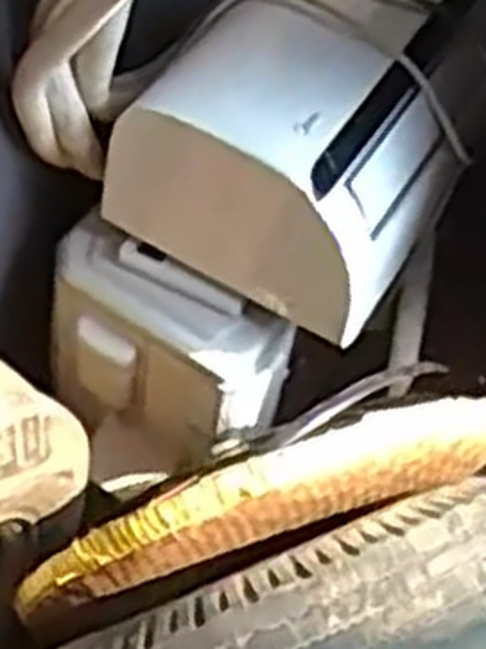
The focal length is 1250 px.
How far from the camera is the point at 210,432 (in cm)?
139.6

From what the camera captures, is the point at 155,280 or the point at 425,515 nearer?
the point at 425,515

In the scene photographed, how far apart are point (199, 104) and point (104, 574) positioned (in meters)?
0.459

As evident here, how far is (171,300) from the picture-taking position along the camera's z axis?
1.333 meters

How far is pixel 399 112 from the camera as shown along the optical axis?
1.263 m

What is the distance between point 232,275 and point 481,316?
1.085 ft

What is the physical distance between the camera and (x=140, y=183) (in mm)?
1299

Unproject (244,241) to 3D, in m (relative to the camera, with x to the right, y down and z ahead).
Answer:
(0.002, -0.086, 1.286)

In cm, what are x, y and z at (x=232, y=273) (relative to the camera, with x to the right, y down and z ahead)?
(-1.2, -5.4, 130.9)

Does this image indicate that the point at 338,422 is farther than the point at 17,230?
No

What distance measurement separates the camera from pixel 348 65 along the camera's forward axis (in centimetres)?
126.4

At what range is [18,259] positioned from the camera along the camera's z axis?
1.368 meters

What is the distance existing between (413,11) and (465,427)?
1.448 ft

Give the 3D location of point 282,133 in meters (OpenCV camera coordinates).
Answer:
(0.038, -0.182, 1.188)

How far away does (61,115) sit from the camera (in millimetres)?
1231

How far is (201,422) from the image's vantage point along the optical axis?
1387 mm

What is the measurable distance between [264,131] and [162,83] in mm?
130

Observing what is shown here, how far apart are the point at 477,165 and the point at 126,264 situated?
1.411 feet

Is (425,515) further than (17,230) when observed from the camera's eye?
No

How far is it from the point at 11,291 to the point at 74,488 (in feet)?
0.783

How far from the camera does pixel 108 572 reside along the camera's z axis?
3.834ft
